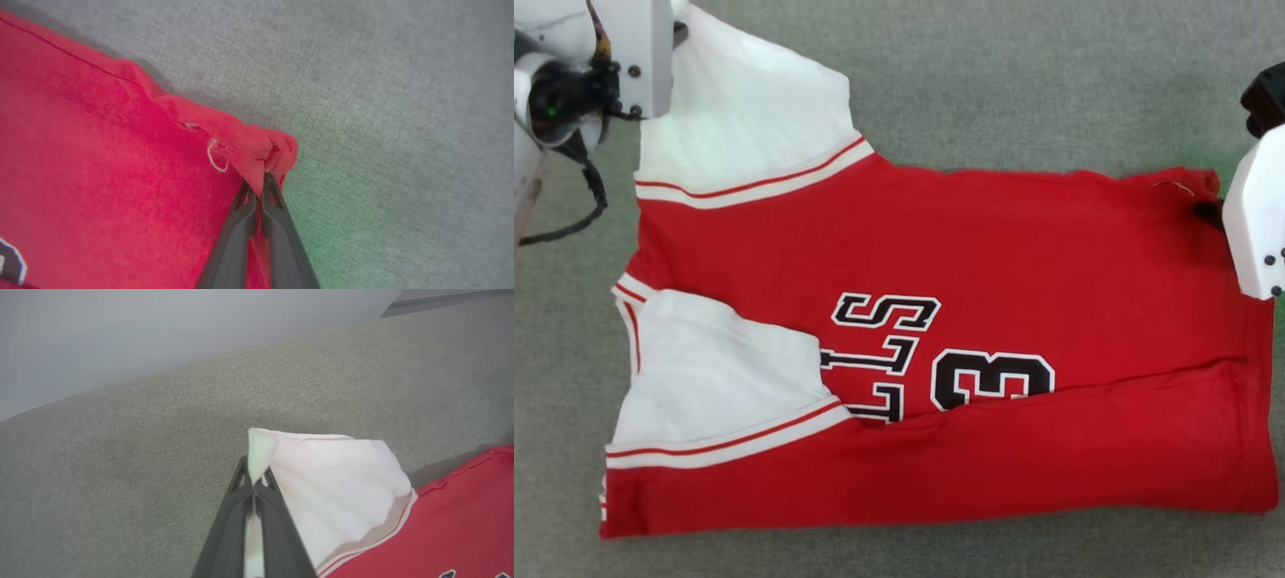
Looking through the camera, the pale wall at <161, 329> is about 35.5cm away.
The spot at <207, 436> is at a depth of 19.8cm.
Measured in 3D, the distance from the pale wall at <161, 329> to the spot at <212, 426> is 28.1cm.
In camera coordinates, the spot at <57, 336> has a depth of 29.6cm.
